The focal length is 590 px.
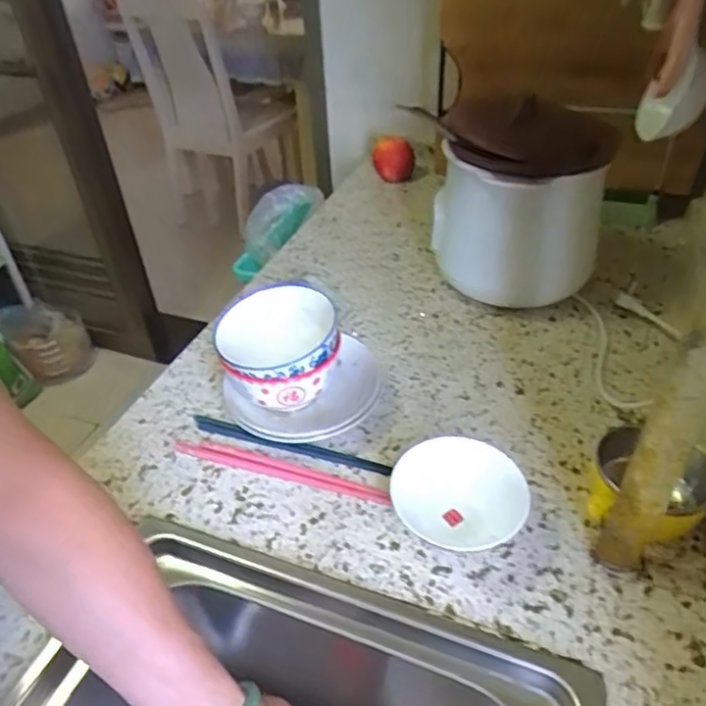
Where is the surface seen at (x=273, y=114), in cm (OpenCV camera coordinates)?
(-35.6, -106.4, 262.5)

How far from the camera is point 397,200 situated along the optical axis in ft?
3.407

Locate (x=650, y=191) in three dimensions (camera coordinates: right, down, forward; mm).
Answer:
(464, -252, 919)

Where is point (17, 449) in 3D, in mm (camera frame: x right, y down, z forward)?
(-181, 52, 317)

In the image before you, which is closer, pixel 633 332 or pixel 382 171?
pixel 633 332

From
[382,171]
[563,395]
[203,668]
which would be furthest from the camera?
[382,171]

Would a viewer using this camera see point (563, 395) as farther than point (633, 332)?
No

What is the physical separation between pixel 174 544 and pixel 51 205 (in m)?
1.408

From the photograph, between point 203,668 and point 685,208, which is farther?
point 685,208

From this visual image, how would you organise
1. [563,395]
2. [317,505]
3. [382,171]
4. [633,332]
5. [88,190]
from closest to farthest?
[317,505], [563,395], [633,332], [382,171], [88,190]

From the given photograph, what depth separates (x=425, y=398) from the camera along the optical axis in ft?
2.139

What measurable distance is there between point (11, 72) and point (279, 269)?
1.022 metres

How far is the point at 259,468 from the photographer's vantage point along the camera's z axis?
0.585 m

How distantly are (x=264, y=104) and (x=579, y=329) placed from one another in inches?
89.16

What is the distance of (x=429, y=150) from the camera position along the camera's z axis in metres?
1.103

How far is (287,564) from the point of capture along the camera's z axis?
1.635 feet

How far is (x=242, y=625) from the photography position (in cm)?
51.4

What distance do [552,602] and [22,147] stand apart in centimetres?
162.9

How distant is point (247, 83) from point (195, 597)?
257.3 centimetres

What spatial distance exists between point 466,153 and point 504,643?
49.1 cm

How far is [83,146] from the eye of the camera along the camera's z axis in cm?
149.0

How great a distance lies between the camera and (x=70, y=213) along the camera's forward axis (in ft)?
5.297

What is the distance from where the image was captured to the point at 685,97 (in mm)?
401
